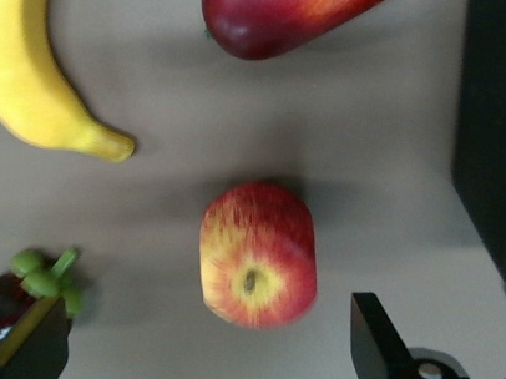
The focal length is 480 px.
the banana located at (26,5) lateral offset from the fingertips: left 9.5 centimeters
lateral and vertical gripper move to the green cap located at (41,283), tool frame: left 11.1 centimeters and down 4.6 centimeters
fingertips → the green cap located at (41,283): 17.0 centimeters
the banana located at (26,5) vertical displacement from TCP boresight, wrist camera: up 11.3 centimeters
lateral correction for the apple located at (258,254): right 1.8 centimeters
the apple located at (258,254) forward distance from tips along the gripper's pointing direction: 7.6 centimeters
